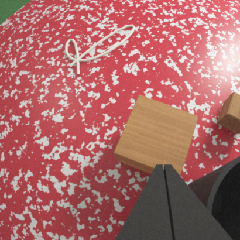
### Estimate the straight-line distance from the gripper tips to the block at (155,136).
About 4.0 cm.

